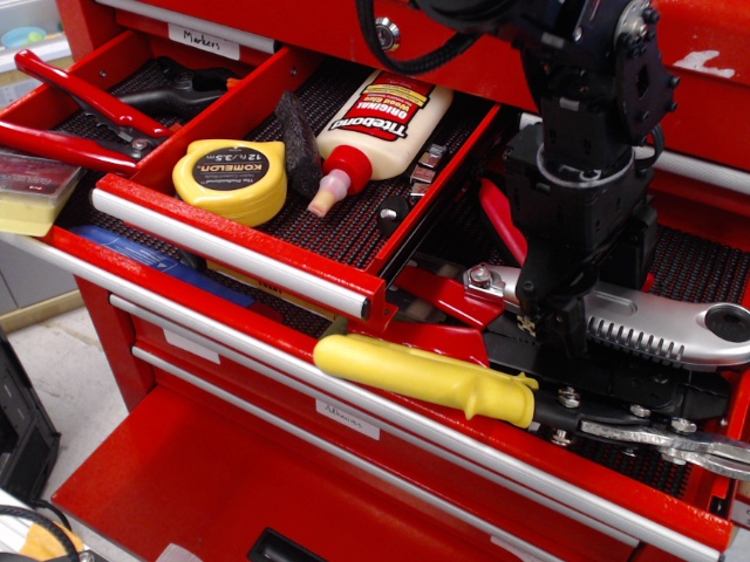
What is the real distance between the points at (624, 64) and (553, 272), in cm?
10.4
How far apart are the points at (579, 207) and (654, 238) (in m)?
0.08
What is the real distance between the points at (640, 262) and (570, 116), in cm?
12.1
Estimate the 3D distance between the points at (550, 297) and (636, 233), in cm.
6.4
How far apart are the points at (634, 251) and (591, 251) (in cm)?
5.3
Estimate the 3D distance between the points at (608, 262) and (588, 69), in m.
0.16
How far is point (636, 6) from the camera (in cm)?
24.6
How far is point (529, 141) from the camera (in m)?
0.32
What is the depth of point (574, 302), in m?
0.33
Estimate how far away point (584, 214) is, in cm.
30.7
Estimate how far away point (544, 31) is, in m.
0.23
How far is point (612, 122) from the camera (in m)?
0.28
